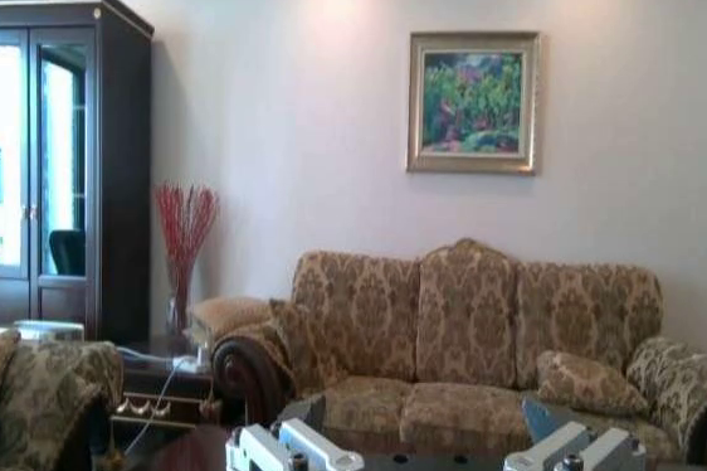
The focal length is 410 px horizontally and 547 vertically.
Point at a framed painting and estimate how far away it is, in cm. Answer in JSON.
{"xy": [473, 78], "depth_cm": 259.6}
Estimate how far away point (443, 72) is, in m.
2.62
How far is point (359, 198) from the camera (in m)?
2.72
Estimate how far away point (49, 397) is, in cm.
132.5
